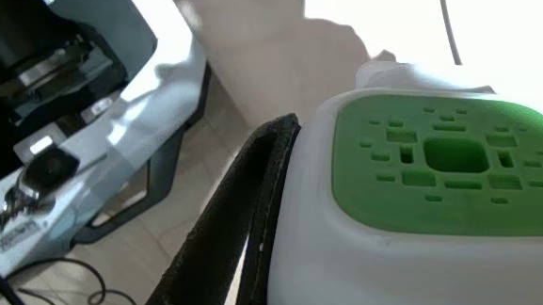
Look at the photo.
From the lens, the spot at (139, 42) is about eighty-three centimetres away.
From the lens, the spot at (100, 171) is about eighty-nine centimetres away.
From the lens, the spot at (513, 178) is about eight centimetres away.
